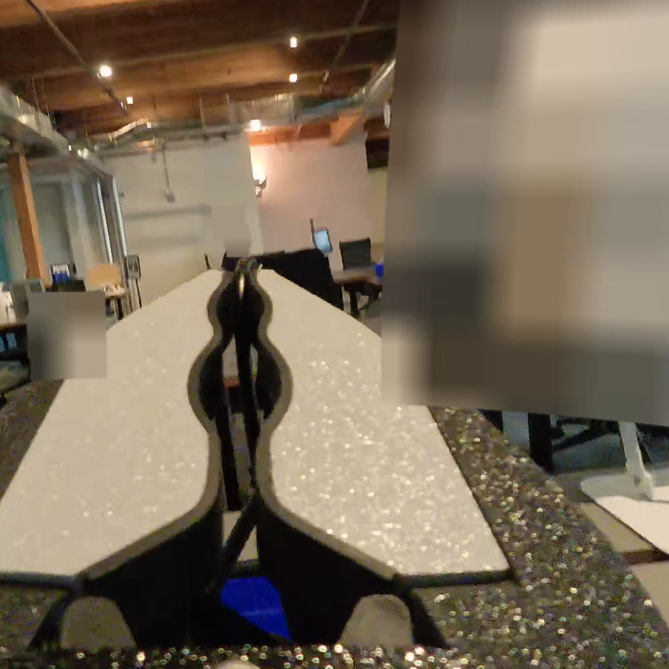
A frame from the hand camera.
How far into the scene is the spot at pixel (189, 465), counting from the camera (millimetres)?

Approximately 75 mm.

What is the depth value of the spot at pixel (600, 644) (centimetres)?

Its depth is about 6.5 cm.

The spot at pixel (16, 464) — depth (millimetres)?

The spot at pixel (16, 464) sits about 70 mm away.

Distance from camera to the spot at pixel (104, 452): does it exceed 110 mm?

nope

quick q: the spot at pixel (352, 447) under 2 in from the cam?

nope

